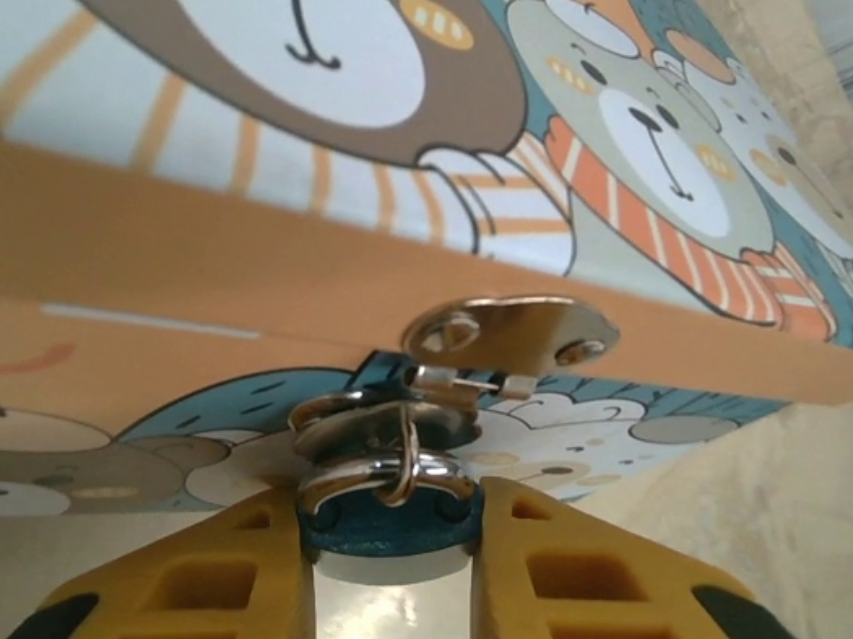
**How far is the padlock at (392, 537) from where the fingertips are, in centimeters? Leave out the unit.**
1.6

